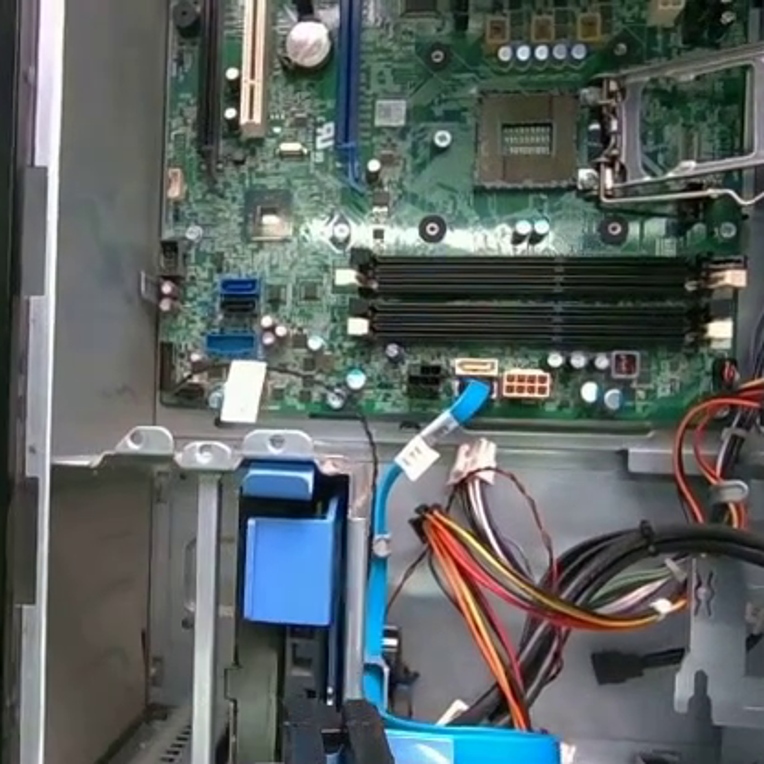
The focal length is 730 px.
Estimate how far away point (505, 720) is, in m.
0.254
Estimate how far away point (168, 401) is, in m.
0.329
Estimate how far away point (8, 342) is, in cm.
17.4
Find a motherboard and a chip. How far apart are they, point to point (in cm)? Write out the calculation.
Motherboard: at (425, 193), depth: about 31.3 cm
Chip: at (528, 133), depth: about 30.6 cm
Gap across the image: about 4.9 cm
Depth gap = 31.3 - 30.6 = 0.7 cm
Straight-line distance = sqrt(gap across the image^2 + depth gap^2) = sqrt(4.9^2 + 0.7^2) = 4.9 cm
